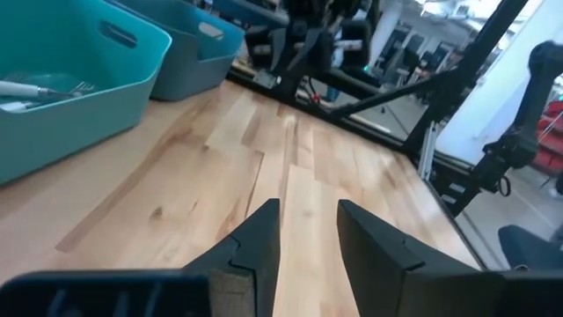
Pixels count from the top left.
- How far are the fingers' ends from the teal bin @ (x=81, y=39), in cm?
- 44.3 centimeters.
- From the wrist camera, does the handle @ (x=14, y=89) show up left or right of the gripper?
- Left.
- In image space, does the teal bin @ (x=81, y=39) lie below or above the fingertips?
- Above.
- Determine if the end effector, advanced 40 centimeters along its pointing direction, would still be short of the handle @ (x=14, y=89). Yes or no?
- No.
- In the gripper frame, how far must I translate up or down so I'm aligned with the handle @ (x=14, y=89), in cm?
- Up: 2.3 centimeters.
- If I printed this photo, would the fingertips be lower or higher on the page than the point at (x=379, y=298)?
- Higher.
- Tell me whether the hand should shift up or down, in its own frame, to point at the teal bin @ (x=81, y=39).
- Up.
